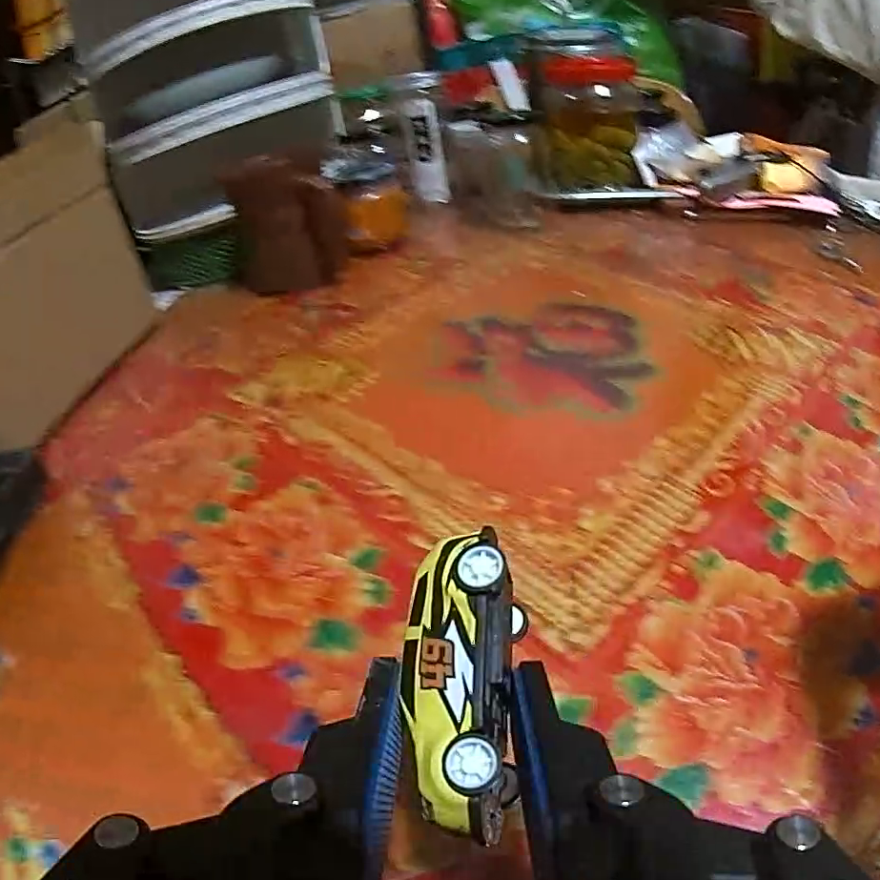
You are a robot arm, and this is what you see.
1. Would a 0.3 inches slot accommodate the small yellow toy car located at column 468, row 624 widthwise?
no
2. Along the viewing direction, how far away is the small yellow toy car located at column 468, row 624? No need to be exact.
11 centimeters
